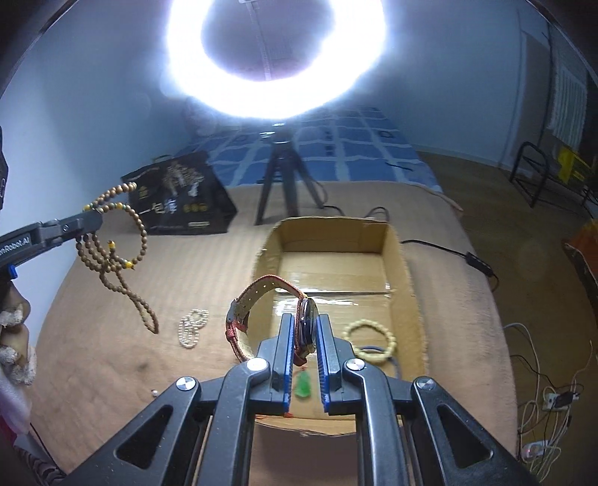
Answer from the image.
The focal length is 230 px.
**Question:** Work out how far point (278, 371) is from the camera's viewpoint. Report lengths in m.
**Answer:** 0.074

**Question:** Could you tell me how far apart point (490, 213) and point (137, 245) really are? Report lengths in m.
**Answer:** 1.485

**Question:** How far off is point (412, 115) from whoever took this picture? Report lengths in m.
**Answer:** 1.210

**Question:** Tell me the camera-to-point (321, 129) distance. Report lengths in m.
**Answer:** 0.818

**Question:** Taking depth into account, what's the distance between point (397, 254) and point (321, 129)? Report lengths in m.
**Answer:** 0.749

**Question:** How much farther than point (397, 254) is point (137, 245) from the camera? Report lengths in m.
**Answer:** 0.149

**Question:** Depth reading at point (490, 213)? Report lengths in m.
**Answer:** 0.900

